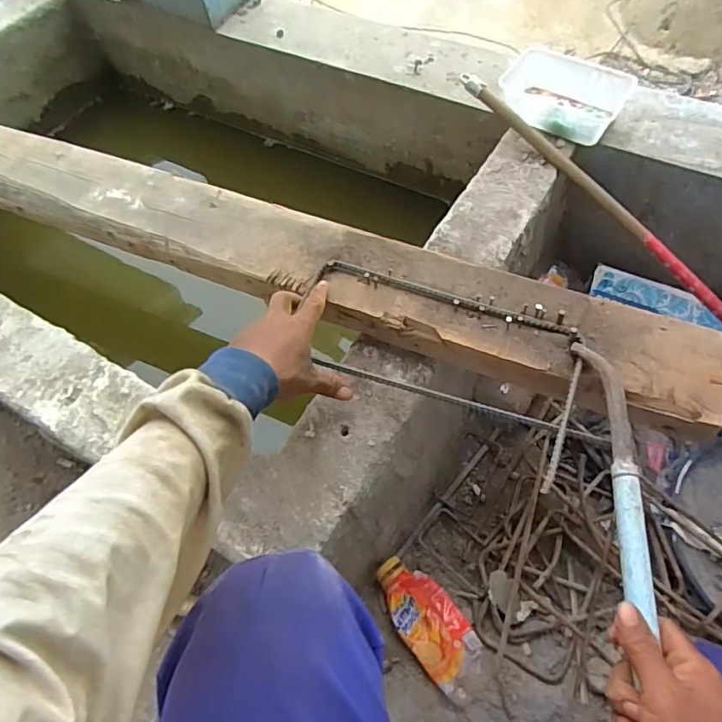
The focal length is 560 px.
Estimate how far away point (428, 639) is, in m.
0.704
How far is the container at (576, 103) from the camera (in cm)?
80.6
